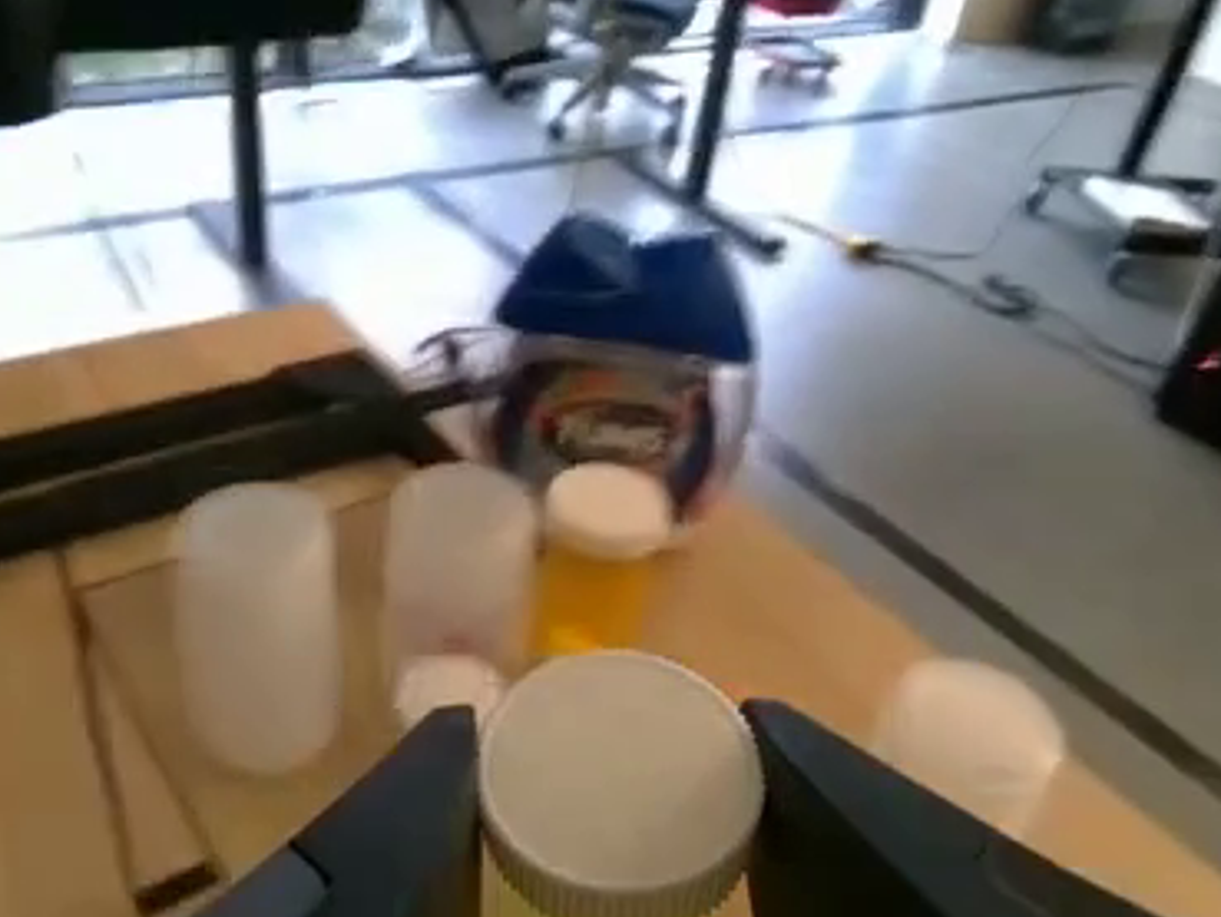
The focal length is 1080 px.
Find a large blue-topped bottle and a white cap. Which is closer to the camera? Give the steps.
Large blue-topped bottle: pixel (623, 369), depth ≈ 27.7 cm
White cap: pixel (617, 743), depth ≈ 9.8 cm
Comparison: 9.8 < 27.7
Closer: white cap
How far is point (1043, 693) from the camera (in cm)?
175.5
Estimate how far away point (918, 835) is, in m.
0.075
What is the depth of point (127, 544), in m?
0.530
